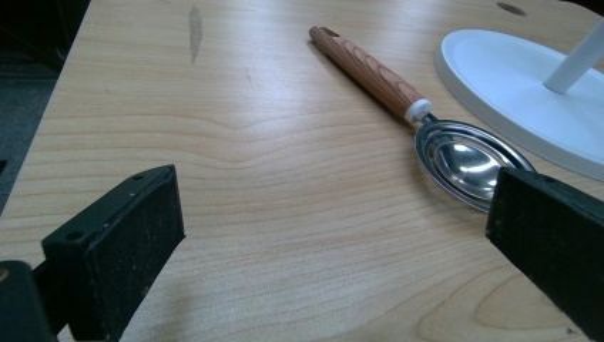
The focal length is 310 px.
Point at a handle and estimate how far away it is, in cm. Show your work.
Position in the image: (395, 93)
Edges: (359, 83), (377, 61)
Apparent size = √((377 − 359)² + (83 − 61)²) = 28 px
True size ≈ 1.9 cm
Depth = focal length × true size / apparent size = 310 × 1.9 / 28 = 21.0 cm
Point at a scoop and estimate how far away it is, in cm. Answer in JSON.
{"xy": [462, 153], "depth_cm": 17.7}
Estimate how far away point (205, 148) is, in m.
0.16
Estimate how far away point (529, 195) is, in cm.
7.4
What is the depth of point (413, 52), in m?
0.29
